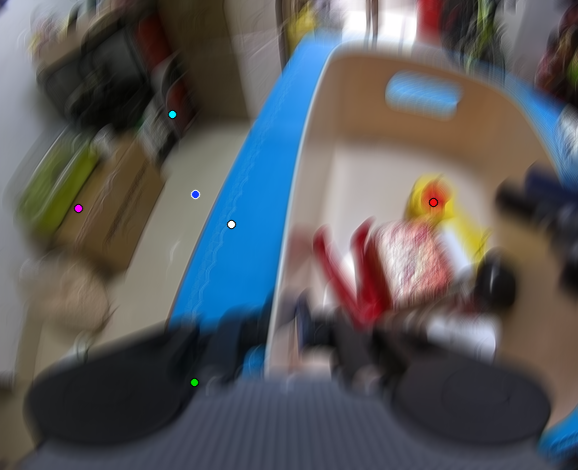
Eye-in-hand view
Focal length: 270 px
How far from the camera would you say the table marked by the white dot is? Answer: Approx. 26.2 cm
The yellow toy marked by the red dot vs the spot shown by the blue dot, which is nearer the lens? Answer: The yellow toy marked by the red dot
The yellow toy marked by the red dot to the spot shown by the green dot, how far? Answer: Approx. 24.1 cm
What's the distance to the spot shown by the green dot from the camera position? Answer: Approx. 5.5 cm
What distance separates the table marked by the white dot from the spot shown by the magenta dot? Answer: Approx. 64.6 cm
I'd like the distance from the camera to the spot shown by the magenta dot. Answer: Approx. 59.2 cm
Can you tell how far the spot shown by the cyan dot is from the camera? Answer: Approx. 89.7 cm
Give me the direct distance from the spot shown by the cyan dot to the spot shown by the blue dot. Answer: Approx. 36.2 cm
